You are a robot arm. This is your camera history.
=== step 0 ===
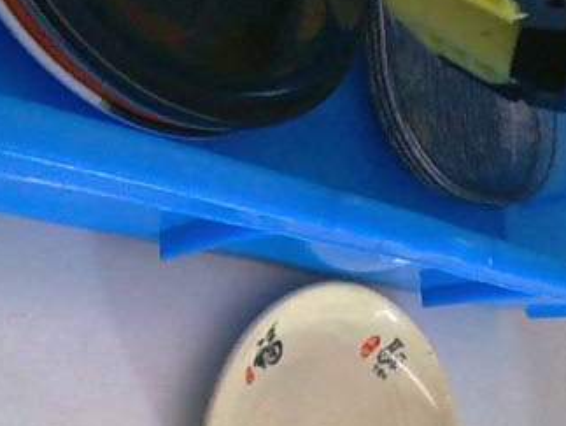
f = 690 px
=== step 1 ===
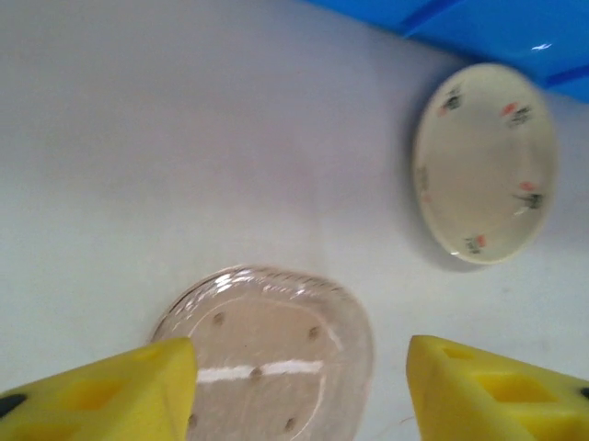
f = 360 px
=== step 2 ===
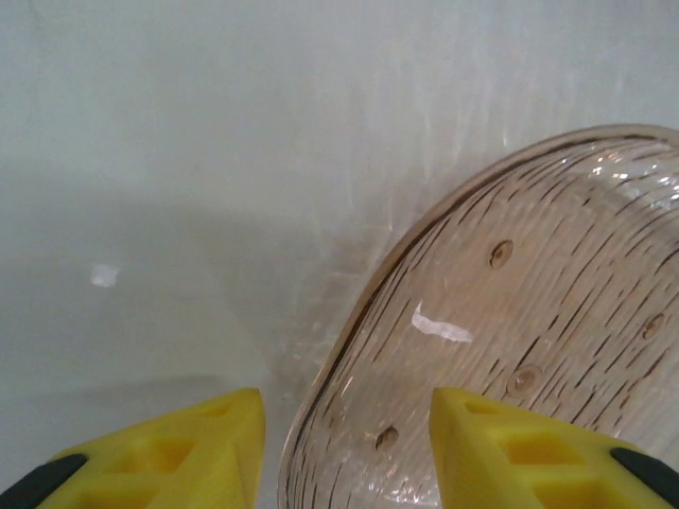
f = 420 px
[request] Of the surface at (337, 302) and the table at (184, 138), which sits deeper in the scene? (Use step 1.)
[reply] The surface at (337, 302)
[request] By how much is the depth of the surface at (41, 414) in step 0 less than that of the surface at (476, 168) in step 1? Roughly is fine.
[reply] 3 inches
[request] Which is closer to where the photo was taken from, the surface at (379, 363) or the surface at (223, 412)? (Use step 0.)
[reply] The surface at (223, 412)
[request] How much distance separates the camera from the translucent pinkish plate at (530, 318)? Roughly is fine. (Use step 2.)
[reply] Approximately 5 inches
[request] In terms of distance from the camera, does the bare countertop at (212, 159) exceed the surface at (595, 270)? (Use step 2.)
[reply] No
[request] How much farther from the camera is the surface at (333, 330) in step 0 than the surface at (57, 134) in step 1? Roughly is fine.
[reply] 5 inches
